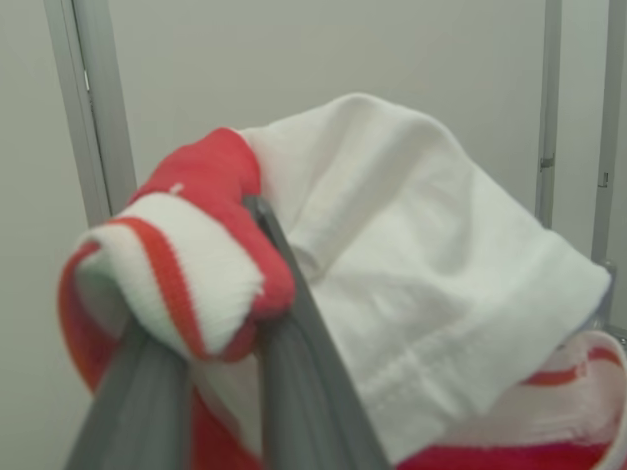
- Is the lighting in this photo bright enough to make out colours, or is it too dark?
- Bright enough to make out colours
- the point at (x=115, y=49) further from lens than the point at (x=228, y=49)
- No.
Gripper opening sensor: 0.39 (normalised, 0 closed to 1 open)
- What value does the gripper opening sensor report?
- The gripper opening sensor reports 0.39 on its normalised scale.
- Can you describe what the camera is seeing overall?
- Grey gripper fingers reach up from the bottom of the view, holding bunched fabric in red and white. Behind it are plain pale panels with grey vertical frames.
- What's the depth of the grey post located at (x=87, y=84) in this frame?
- Approx. 0.496 m.
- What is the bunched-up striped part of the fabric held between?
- The grey gripper fingers
